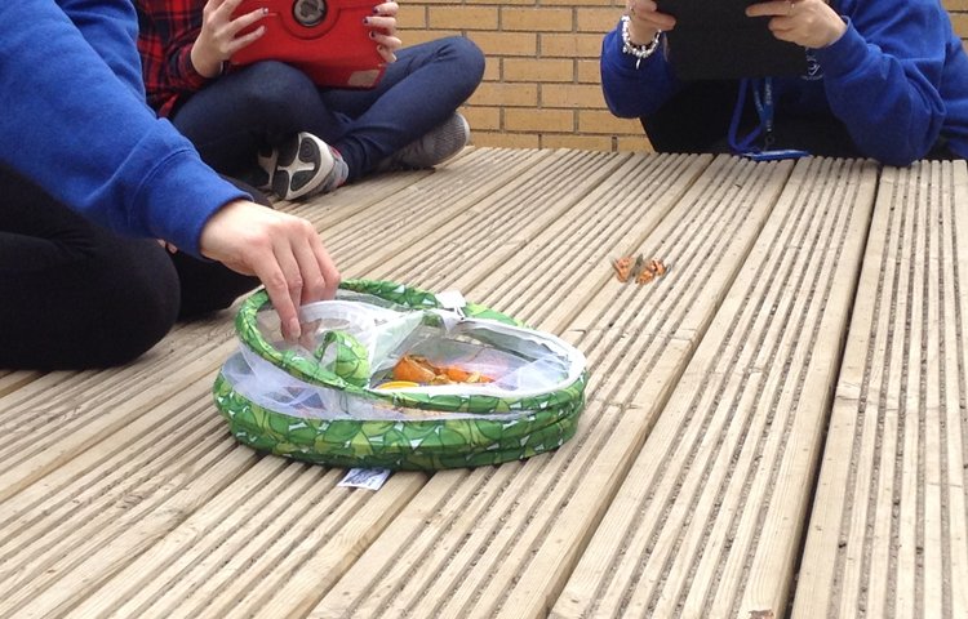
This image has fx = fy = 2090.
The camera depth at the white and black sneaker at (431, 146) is 3.28 metres.
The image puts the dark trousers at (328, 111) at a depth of 3.22 metres.
